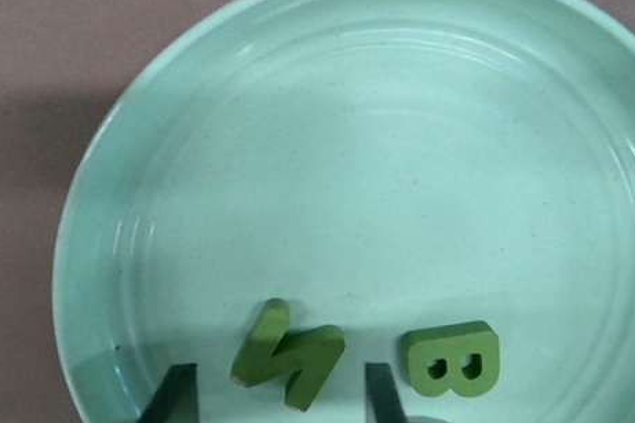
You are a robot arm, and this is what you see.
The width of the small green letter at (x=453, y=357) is 3 centimeters.
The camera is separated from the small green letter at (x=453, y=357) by 18 centimeters.
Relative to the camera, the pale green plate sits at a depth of 16 centimeters.
